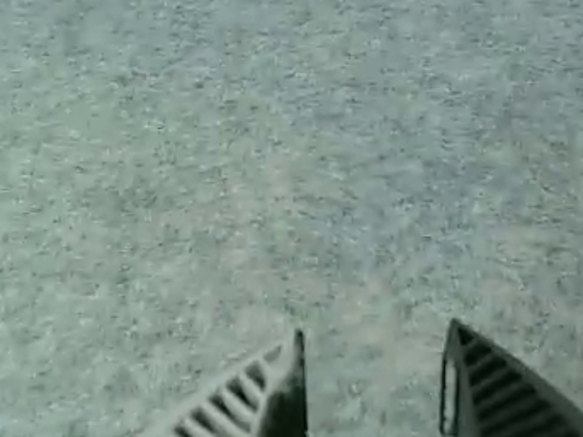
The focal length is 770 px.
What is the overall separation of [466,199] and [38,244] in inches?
6.33

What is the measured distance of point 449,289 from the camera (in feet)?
0.847

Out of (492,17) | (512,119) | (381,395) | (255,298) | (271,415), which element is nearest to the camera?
(271,415)

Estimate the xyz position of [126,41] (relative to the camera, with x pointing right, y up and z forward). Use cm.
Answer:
(-7.5, 8.1, 36.5)

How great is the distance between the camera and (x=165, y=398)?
0.254m

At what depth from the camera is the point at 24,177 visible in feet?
1.062

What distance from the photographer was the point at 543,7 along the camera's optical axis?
0.334 meters

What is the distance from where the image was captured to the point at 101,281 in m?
0.286

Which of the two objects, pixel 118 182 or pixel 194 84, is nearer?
pixel 118 182

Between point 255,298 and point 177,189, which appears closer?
point 255,298

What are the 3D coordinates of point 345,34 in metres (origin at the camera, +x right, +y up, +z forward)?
(0.024, 0.082, 0.344)

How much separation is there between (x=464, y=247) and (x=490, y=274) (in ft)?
0.047

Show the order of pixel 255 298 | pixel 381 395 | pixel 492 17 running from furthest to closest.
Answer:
pixel 492 17, pixel 255 298, pixel 381 395

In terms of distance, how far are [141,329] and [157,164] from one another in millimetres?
75

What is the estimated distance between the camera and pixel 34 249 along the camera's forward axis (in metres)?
0.300

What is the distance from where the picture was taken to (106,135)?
331mm

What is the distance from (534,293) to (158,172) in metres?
0.154

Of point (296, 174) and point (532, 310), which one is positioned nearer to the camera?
point (532, 310)

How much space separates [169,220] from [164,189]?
1.6cm

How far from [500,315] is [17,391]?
0.161m

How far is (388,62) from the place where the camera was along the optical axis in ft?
1.081

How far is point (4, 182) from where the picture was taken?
32.4cm

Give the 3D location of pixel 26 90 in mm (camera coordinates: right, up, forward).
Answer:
(-115, 56, 355)
